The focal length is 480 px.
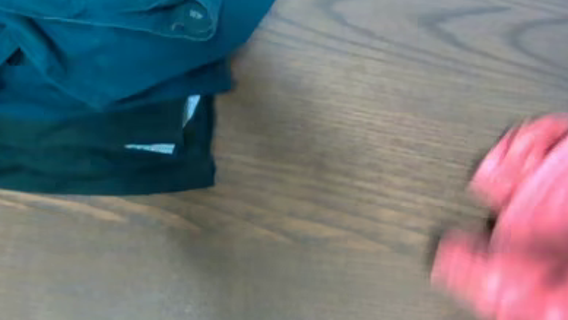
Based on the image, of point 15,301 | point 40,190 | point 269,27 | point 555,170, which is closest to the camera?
point 15,301

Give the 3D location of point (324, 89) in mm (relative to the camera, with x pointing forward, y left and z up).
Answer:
(457, -38, 66)

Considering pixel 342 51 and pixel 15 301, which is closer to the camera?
pixel 15 301

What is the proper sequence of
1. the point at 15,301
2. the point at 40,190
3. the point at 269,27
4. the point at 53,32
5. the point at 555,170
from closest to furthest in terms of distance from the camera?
the point at 53,32 → the point at 15,301 → the point at 40,190 → the point at 555,170 → the point at 269,27

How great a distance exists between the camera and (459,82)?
48.6cm

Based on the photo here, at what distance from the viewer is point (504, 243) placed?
0.41 meters

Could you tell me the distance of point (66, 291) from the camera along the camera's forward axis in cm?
34.7

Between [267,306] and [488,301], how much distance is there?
177 millimetres

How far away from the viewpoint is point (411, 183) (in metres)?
0.43

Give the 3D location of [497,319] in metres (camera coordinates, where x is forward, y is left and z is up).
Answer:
(0.387, -0.173, -0.130)

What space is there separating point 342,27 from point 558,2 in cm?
25.7

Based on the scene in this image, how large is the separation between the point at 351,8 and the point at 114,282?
35.3 centimetres

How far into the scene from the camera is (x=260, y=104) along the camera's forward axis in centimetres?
44.0

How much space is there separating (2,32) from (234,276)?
0.24 meters

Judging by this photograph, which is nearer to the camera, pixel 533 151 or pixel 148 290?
pixel 148 290

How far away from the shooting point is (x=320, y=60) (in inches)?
18.50

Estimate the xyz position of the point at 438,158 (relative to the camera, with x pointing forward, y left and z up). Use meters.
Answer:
(0.448, -0.142, 0.001)

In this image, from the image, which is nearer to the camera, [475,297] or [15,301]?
[15,301]

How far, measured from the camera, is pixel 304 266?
38.6 cm

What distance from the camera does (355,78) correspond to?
46.9 cm

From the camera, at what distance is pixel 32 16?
0.976 ft

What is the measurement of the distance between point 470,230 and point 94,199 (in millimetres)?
324

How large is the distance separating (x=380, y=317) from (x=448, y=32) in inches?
11.95
